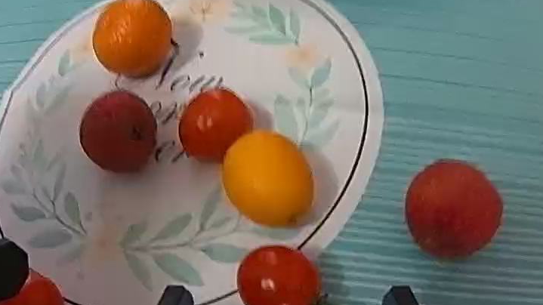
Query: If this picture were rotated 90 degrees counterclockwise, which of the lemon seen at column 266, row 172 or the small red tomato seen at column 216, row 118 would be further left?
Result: the small red tomato
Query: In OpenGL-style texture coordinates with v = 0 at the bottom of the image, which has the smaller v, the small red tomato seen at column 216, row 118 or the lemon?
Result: the lemon
